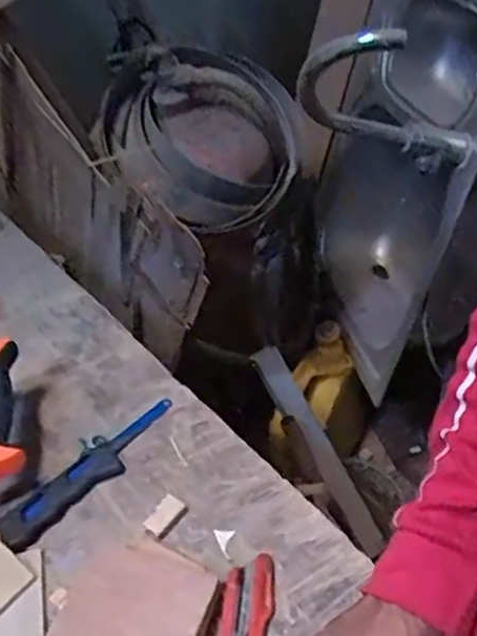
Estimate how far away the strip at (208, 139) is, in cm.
97.2
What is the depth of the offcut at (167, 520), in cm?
51.5
